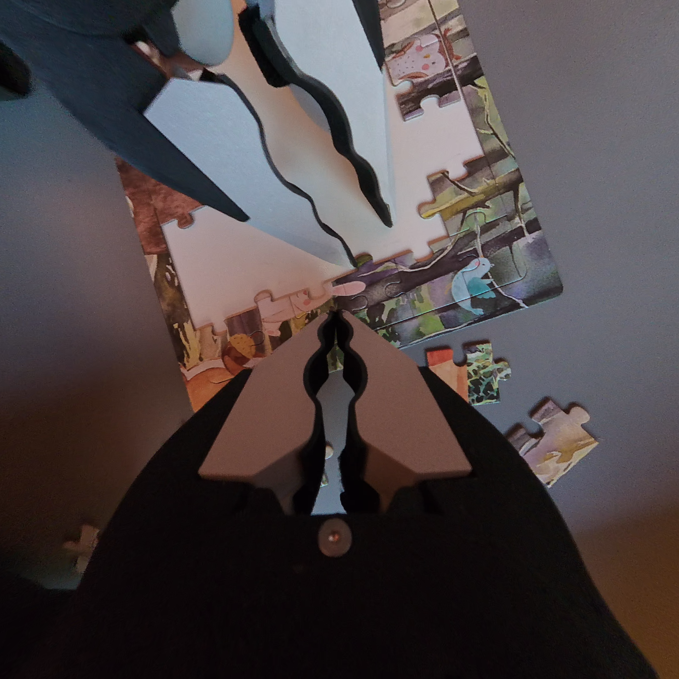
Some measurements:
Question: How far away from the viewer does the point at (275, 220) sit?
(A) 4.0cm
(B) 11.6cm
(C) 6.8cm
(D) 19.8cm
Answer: (B) 11.6cm

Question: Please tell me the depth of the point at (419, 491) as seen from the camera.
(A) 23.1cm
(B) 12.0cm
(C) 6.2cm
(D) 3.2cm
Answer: (C) 6.2cm

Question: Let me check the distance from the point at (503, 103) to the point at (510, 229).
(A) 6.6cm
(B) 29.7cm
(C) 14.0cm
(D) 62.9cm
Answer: (A) 6.6cm

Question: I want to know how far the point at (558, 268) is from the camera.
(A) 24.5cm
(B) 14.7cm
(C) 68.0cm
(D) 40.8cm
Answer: (B) 14.7cm

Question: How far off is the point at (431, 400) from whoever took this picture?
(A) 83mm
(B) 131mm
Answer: (A) 83mm

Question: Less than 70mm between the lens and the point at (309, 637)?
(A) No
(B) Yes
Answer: (B) Yes

